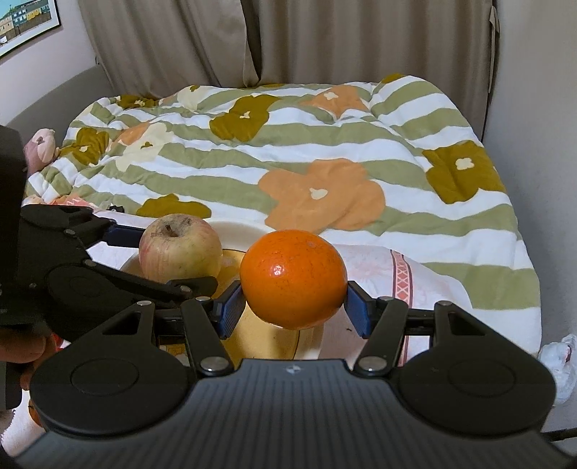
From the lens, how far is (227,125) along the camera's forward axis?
2.804ft

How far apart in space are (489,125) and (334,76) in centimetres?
73.1

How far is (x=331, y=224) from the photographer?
517mm

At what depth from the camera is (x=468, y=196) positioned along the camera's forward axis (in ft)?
1.569

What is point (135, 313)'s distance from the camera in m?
0.079

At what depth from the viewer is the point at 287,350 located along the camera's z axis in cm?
18.2

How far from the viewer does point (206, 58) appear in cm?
112.4

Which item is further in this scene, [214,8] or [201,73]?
[201,73]

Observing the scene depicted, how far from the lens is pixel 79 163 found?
0.861m

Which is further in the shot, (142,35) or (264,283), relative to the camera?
(142,35)

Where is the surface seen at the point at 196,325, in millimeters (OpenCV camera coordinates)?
(-30, 32, 76)

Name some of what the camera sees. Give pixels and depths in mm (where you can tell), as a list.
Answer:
- quilt [324,152]: 654 mm
- pink soft toy [41,148]
- pink patterned band [402,277]

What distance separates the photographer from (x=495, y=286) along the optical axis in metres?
0.325

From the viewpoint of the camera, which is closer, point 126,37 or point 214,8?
point 214,8

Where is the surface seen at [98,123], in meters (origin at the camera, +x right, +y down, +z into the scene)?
(-0.970, -0.493, 1.034)

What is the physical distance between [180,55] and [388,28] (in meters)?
0.995

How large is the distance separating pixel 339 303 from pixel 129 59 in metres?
1.764

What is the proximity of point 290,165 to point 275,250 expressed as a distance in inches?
22.04
